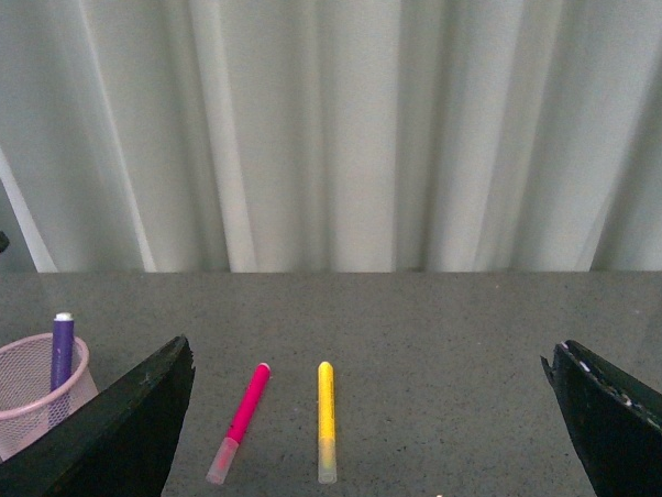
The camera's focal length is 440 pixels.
depth of the spot at pixel 228,12
That's 48 centimetres.
depth of the spot at pixel 123,348
That's 51 centimetres.
depth of the spot at pixel 624,63
That's 51 centimetres.
depth of the spot at pixel 10,151
That's 56 centimetres.
depth of the spot at pixel 61,332
That's 34 centimetres.
